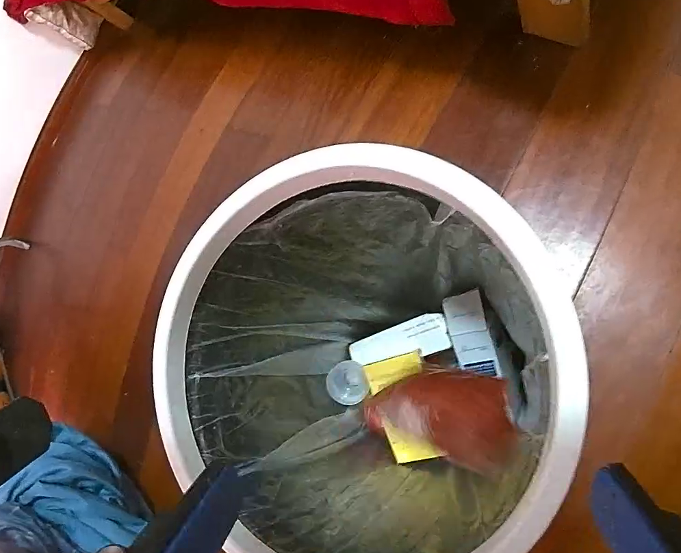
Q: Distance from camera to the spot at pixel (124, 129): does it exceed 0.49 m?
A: Yes.
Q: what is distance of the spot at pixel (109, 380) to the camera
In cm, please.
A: Roughly 73.3 cm.
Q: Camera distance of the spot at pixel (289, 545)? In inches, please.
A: Roughly 8.7 in.
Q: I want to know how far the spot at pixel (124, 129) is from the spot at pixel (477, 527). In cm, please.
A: Roughly 106.2 cm.
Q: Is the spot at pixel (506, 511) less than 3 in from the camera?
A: No.
